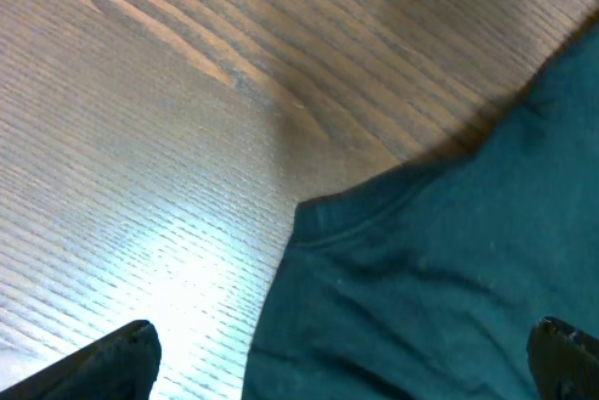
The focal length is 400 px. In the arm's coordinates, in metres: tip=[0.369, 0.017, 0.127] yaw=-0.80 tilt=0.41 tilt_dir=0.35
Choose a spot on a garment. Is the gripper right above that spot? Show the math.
Garment: at (568, 227)
Spot straight below the gripper: (302, 237)
Error right in the picture ≈ 0.170 m
Error up in the picture ≈ 0.003 m
Picture right, in the arm's axes = (cos(yaw), sin(yaw)) = (cos(-0.80), sin(-0.80)) = (0.697, -0.717)
Picture up, in the arm's axes = (-sin(yaw), cos(yaw)) = (0.717, 0.697)
Move = error right × picture right + error up × picture up = 0.170 × (0.697, -0.717) + 0.003 × (0.717, 0.697) = (0.121, -0.120) m
New position = tip + move = (0.369, 0.017) + (0.121, -0.120) = (0.490, -0.103) m
Length of the move = √(0.121² + (-0.120)²) = 0.170 m
Lined up (within 0.02 m)? 0.170 ≥ 0.02, so no
